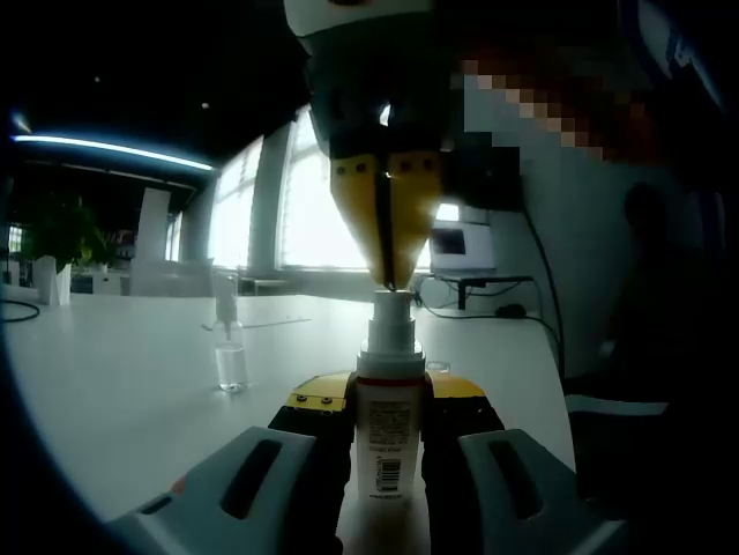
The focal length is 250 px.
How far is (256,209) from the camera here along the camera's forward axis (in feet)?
8.411

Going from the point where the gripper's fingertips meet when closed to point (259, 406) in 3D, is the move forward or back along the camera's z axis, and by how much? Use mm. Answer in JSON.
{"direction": "forward", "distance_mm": 54}

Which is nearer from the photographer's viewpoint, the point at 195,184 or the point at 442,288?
the point at 442,288

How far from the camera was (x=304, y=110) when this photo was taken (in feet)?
7.446

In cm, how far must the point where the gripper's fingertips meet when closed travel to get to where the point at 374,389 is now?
3.9

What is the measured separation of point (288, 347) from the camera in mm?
375

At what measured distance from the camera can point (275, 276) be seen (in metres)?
2.267

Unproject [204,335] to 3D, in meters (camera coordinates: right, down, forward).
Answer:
(-0.320, 0.130, 0.372)

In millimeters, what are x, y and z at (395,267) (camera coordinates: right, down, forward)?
(9, 0, 95)

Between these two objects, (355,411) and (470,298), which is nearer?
(355,411)

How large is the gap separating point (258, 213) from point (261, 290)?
1297 millimetres

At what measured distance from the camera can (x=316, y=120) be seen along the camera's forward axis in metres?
0.098

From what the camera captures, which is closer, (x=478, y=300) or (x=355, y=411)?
(x=355, y=411)

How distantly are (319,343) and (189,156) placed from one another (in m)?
3.967

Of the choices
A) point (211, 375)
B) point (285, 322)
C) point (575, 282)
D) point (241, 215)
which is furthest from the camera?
point (241, 215)

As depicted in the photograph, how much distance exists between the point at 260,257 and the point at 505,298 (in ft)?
7.686

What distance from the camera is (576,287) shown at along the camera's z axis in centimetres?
87.6

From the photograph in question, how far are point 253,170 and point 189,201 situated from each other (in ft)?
8.800

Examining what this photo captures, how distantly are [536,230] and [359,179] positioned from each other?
4.034 ft

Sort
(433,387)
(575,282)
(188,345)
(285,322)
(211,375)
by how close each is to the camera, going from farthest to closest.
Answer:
(575,282), (285,322), (188,345), (211,375), (433,387)

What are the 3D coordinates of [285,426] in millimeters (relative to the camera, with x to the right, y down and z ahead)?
(-28, 51, 63)

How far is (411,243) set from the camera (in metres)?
0.093

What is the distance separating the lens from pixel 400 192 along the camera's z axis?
0.092m

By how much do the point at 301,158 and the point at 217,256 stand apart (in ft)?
6.906

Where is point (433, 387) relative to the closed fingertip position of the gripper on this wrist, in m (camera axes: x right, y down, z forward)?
(0.026, -0.003, -0.039)

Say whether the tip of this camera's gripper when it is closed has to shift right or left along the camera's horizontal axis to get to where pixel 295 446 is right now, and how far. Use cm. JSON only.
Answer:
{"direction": "left", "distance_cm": 1.9}

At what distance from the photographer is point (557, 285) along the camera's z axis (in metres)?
0.941
